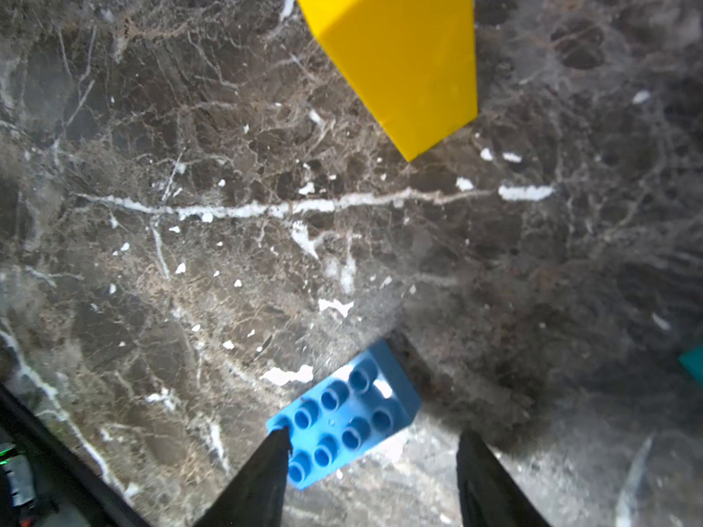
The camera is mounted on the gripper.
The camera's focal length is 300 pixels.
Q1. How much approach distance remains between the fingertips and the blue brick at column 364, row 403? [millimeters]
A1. About 21 millimeters.

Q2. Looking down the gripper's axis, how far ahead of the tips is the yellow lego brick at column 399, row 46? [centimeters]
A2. Approx. 2 centimeters.

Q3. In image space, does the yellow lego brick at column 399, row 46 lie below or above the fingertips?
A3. Above.

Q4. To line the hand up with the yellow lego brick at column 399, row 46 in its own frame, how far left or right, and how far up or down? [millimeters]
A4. Right 6 millimeters and up 100 millimeters.

